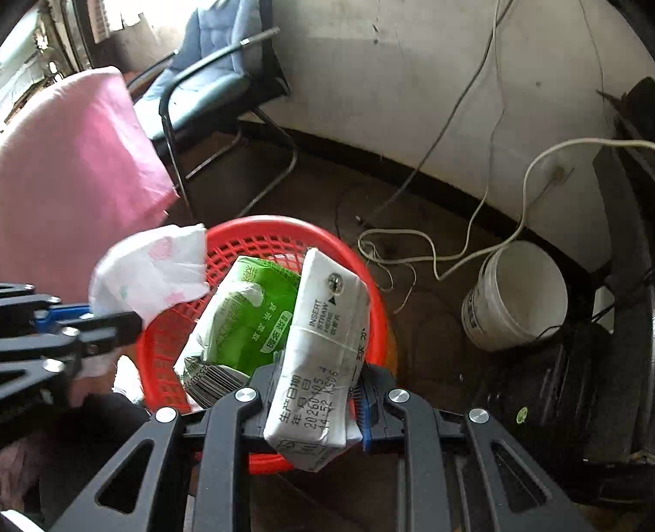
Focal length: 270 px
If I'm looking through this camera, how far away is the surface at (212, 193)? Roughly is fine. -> About 105 centimetres.
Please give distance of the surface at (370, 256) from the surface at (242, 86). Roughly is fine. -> That's roughly 66 centimetres.
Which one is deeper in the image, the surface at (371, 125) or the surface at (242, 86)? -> The surface at (371, 125).
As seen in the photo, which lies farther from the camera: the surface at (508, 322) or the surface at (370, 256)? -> The surface at (370, 256) is farther.
